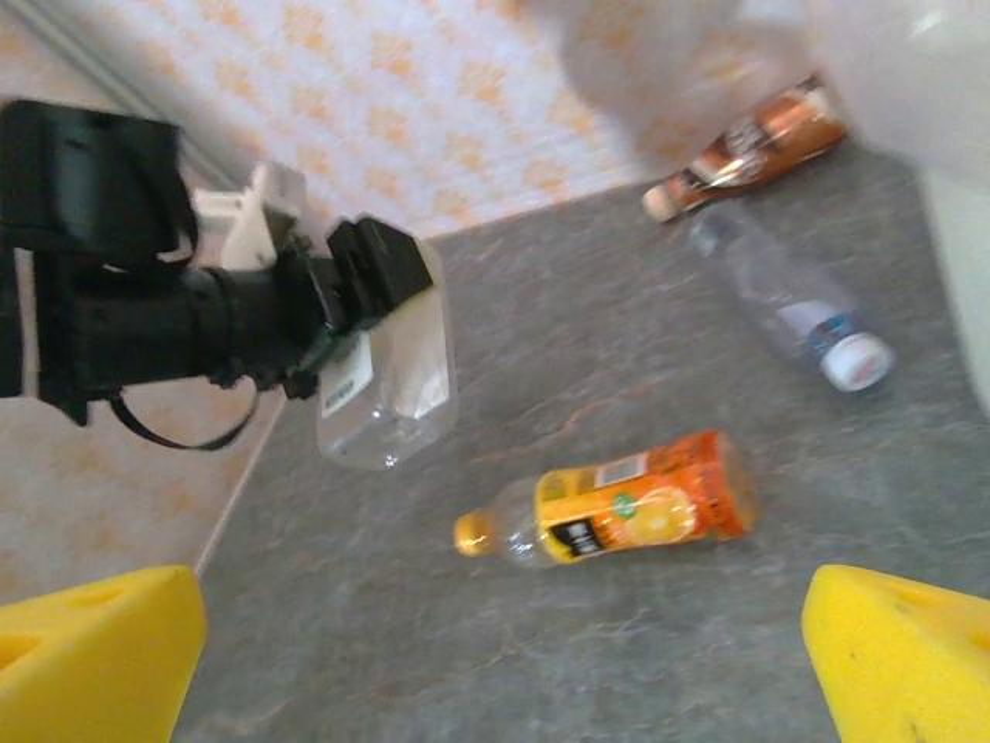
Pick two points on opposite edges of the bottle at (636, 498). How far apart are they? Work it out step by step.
Physical span ≈ 20.9 cm
Edge pixels: (455, 529), (750, 479)
Apparent span = sqrt((750 - 455)^2 + (529 - 479)^2) = 299 px
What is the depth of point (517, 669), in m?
0.411
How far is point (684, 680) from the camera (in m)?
0.348
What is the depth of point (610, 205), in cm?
63.3
